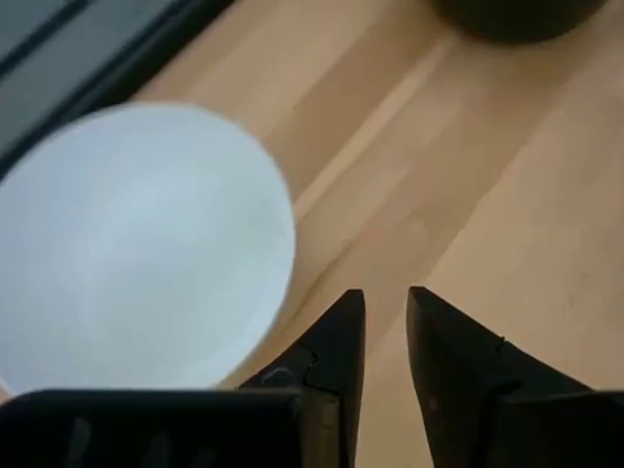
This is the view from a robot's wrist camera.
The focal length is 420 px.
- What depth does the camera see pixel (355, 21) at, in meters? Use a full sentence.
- The camera's distance to pixel (355, 21) comes out to 0.311 m.
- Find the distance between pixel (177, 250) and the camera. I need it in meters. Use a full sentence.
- From the lens, pixel (177, 250) is about 0.262 m away.
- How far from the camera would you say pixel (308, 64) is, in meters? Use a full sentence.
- The camera is separated from pixel (308, 64) by 0.301 m.
